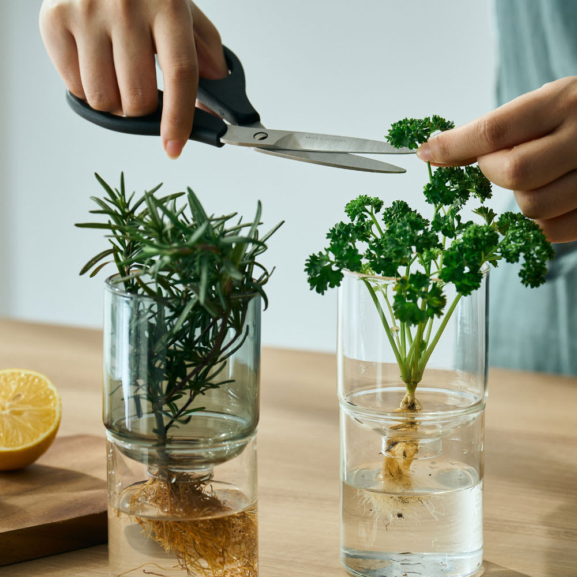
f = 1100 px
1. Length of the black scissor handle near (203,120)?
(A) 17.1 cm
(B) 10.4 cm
B
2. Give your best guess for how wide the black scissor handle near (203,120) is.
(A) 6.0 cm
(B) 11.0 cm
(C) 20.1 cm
A
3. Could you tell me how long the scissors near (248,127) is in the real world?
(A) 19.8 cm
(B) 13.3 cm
A
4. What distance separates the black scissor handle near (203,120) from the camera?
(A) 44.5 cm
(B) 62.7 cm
B
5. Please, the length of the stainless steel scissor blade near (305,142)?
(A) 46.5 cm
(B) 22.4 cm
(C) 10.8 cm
C
